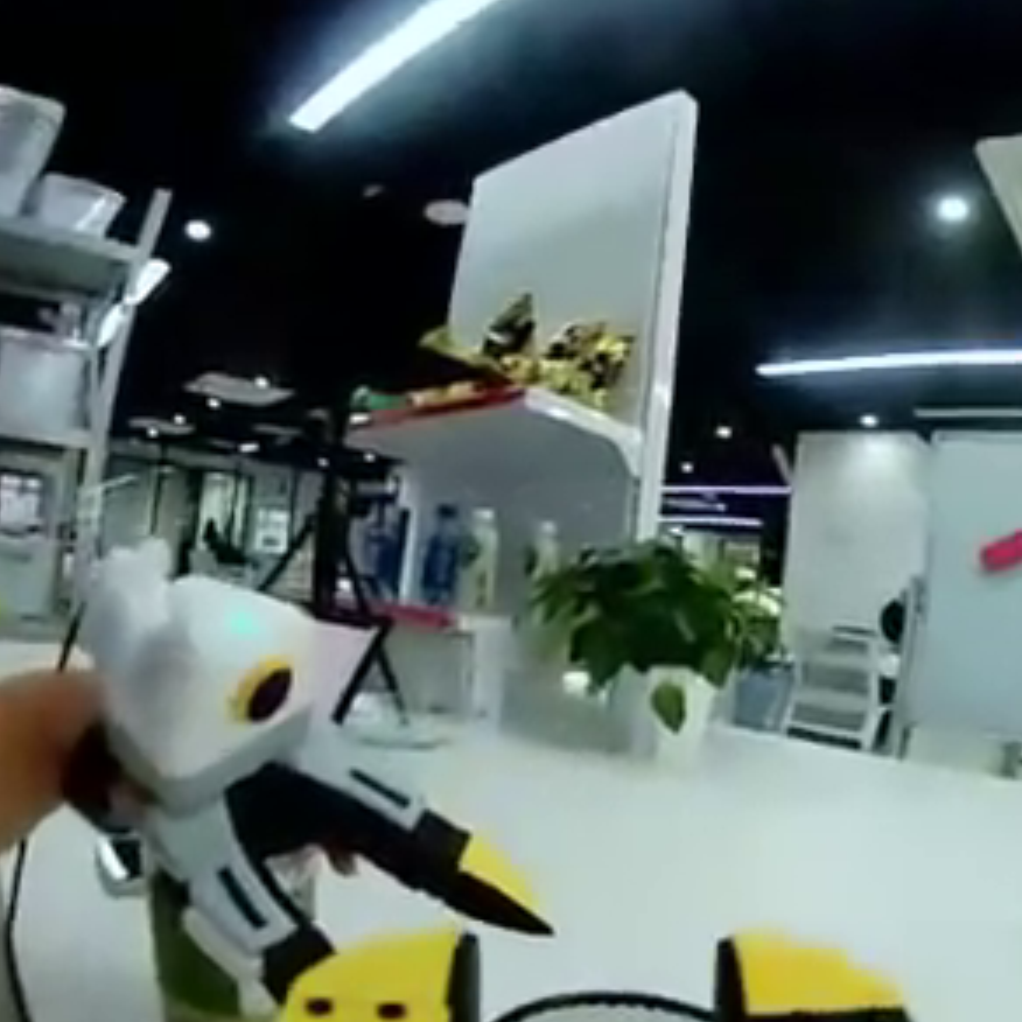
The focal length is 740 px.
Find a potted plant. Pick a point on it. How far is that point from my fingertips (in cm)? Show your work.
Where the fingertips would meet: pixel (668, 883), depth ≈ 12.8 cm
Potted plant: pixel (649, 621), depth ≈ 99.6 cm
Ahead = object depth − fingertip depth = 99.6 − 12.8 = 86.8 cm
Right of the fingertips ≈ 4.6 cm
Down from the fingertips ≈ -0.4 cm
Straight-line distance = √(ahead² + right² + down²) = √(86.8² + 4.6² + (-0.4)²) = 86.9 cm
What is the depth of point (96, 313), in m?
2.087
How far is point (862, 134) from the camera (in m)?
2.454
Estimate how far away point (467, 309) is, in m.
1.760
